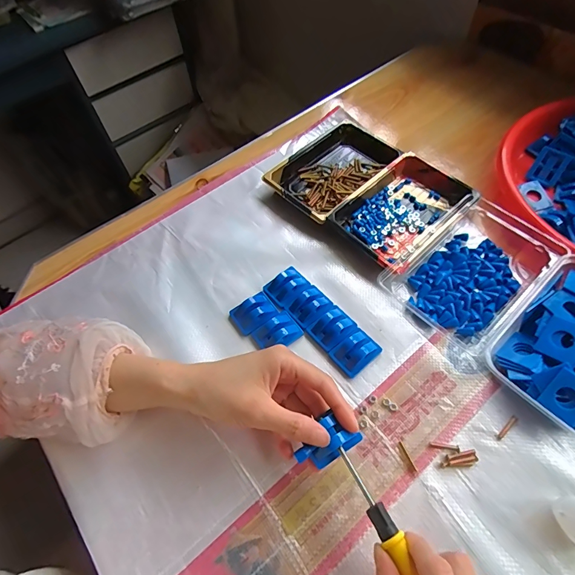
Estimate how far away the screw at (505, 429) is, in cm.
33.0
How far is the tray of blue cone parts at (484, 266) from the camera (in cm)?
40.4
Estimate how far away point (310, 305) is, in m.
0.391
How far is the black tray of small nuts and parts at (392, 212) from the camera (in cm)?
44.9
